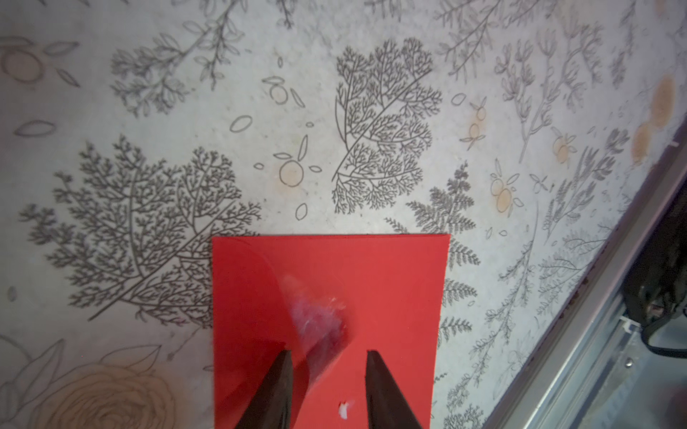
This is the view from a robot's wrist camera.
<question>To grab the red envelope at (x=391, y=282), do I steer left or right?</question>
<answer>right</answer>
